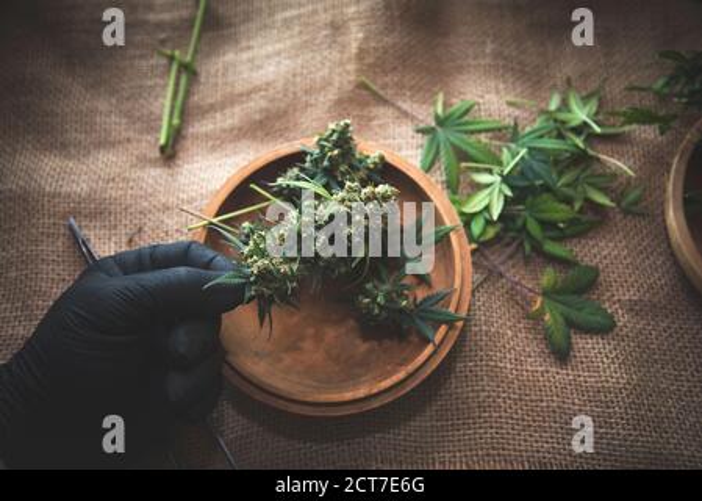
Find the depth of the wooden bowl rim at (424, 357).
57.7 centimetres.

Check whether the distance from the camera to the wooden tray at (325, 321) is below 30 centimetres. (Y/N)
N.

How far is the cut plant stem at (169, 100) from me, looking through this camera?
68.0 centimetres.

Say the depth of the green cannabis flower at (311, 218).
50.3 centimetres.

What is the depth value of the green leaflet at (455, 140)?
63.2 centimetres.

